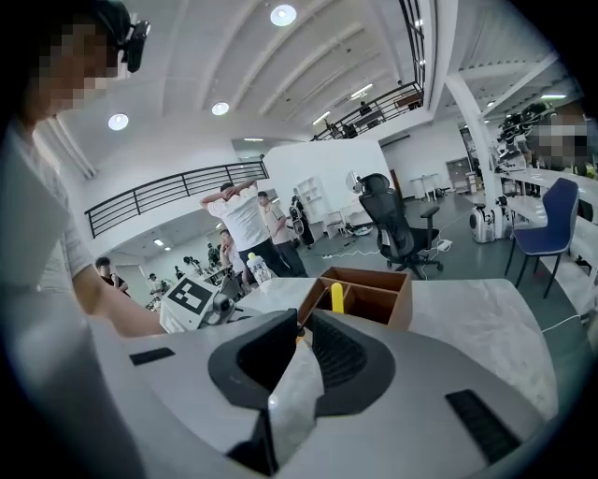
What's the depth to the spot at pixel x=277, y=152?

4.500m

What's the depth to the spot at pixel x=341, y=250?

2.964m

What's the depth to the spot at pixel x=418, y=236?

1.184m

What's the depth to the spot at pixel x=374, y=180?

1.067m

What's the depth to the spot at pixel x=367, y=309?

0.240m

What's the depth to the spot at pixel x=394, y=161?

4.185m

